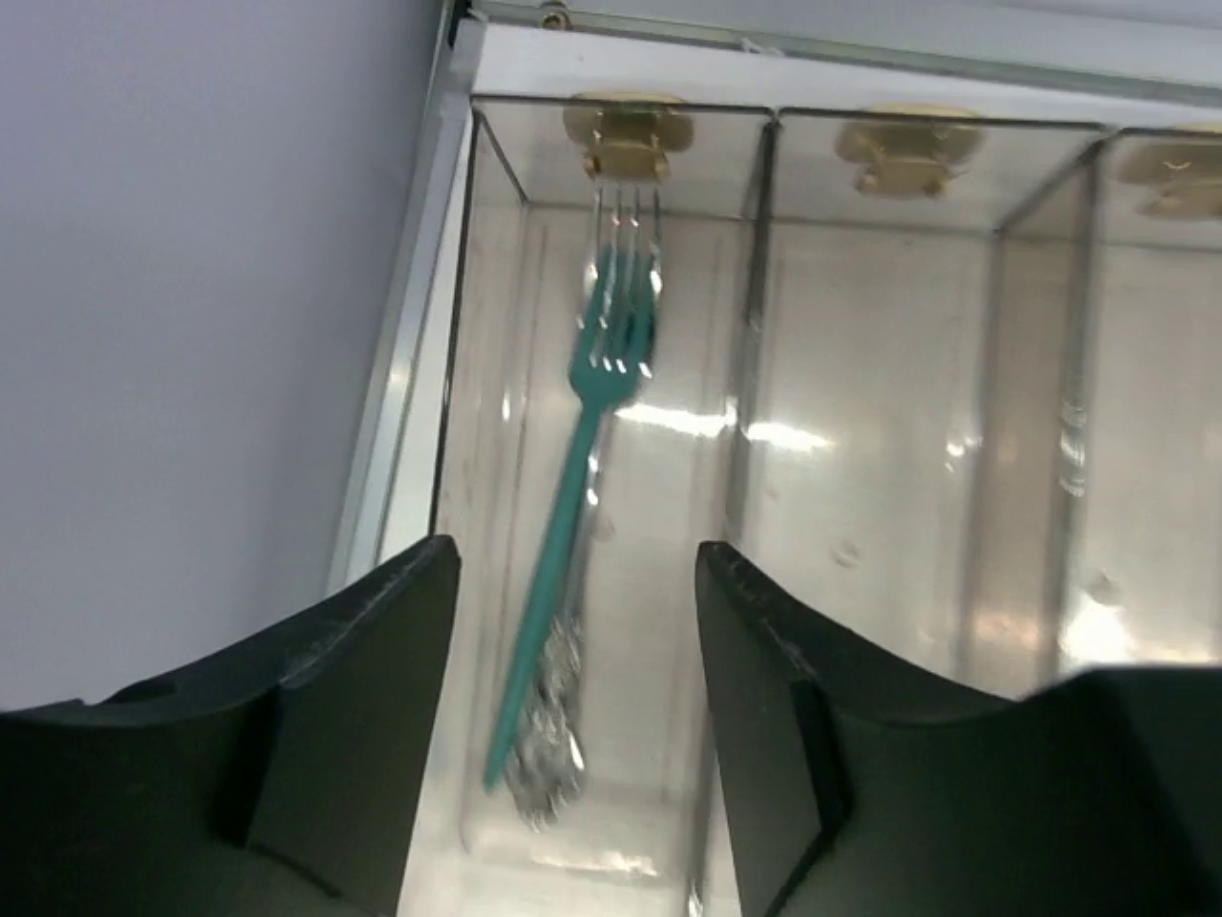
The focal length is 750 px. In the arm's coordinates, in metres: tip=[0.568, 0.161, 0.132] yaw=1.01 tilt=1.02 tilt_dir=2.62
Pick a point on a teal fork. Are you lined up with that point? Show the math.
Teal fork: at (617, 323)
Spot straight below the gripper: (606, 561)
Gap right in the image ≈ 0.004 m
Gap up in the image ≈ 0.080 m
Image right, in the arm's axes = (cos(yaw), sin(yaw)) = (cos(1.01), sin(1.01)) = (0.532, 0.847)
Image up, in the arm's axes = (-sin(yaw), cos(yaw)) = (-0.847, 0.532)
Move = gap right × image right + gap up × image up = 0.004 × (0.532, 0.847) + 0.080 × (-0.847, 0.532) = (-0.066, 0.046) m
Goal = tip + move = (0.568, 0.161) + (-0.066, 0.046) = (0.502, 0.207) m
Distance to move = √((-0.066)² + 0.046²) = 0.080 m
Lined up (within 0.02 m)? 0.080 ≥ 0.02, so no
